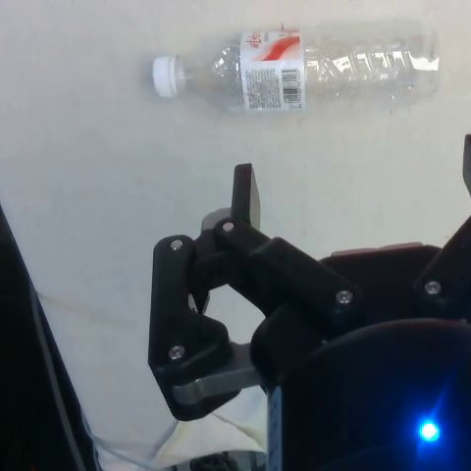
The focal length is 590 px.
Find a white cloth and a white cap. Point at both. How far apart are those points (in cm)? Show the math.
White cloth: pixel (88, 187), depth ≈ 59.1 cm
White cap: pixel (167, 77), depth ≈ 47.7 cm
Difference across the image ≈ 12.6 cm
Depth difference = 59.1 - 47.7 = 11.4 cm
Distance = sqrt(difference across the image^2 + depth difference^2) = sqrt(12.6^2 + 11.4^2) = 17.0 cm
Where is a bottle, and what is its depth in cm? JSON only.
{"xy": [294, 68], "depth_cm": 45.3}
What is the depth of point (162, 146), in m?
0.564
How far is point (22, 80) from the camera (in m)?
0.522
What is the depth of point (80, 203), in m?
0.603
